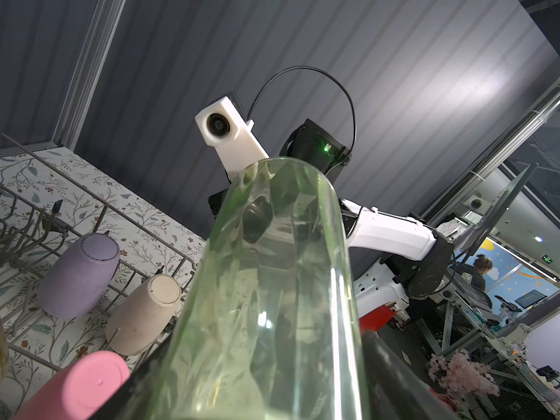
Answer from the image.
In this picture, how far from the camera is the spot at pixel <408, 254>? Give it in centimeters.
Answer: 42cm.
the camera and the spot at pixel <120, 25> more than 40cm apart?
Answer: Yes.
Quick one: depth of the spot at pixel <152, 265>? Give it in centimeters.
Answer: 54cm.
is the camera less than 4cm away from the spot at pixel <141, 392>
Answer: No.
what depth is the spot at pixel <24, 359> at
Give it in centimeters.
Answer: 30cm.
